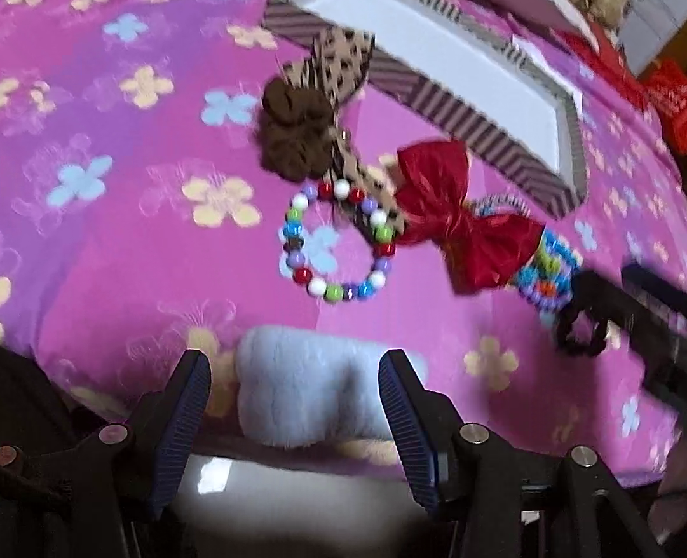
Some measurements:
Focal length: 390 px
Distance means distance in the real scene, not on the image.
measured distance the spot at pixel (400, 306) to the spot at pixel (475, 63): 13.7 inches
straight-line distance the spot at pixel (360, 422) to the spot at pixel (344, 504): 20.9 inches
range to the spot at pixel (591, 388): 10.3 inches
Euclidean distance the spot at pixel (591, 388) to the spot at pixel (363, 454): 8.1 inches
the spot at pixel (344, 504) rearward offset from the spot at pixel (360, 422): 16.7 inches
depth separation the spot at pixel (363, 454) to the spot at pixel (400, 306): 1.6 inches
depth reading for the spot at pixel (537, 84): 16.6 inches
